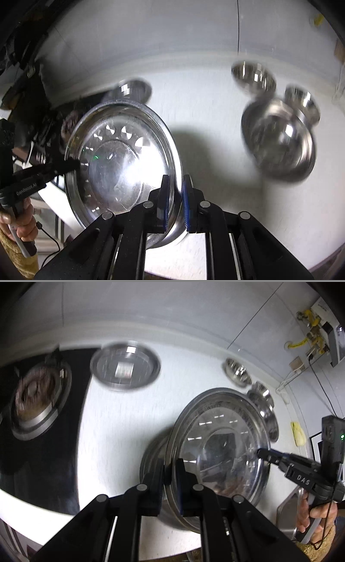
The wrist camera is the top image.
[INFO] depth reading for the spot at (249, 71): 296mm.
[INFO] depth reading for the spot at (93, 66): 409mm.
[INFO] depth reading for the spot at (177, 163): 122mm.
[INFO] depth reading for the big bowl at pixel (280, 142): 217mm.
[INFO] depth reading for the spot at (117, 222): 69mm.
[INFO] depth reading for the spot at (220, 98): 302mm.
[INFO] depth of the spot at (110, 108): 161mm.
